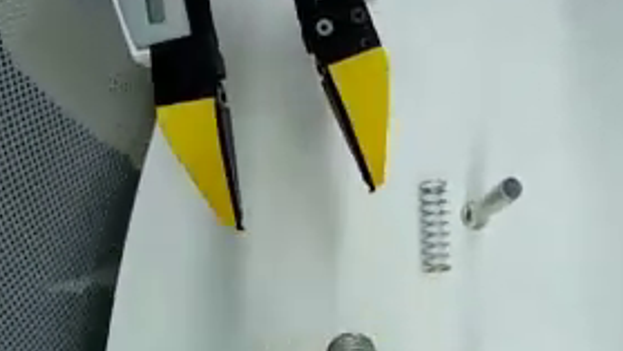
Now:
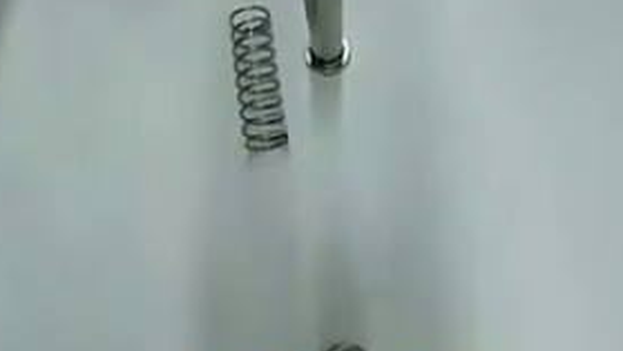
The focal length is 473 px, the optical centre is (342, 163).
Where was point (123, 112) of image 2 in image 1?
[333, 229]
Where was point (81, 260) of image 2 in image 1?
[289, 327]
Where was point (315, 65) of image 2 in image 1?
[467, 222]
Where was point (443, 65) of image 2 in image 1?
[540, 233]
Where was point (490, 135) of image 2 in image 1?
[560, 280]
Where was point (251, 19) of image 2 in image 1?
[428, 181]
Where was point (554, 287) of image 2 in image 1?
out of view
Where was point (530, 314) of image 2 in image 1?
out of view
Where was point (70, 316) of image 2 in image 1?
out of view
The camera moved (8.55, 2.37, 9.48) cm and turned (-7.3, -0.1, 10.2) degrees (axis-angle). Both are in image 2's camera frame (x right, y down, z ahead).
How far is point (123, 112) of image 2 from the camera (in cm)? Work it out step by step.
In image 1: (333, 229)
Lens distortion: too large to triangulate
Depth by eye ≈ 17.2 cm
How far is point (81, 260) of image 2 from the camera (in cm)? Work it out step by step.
In image 1: (289, 327)
Lens distortion: too large to triangulate
Depth by eye ≈ 15.9 cm
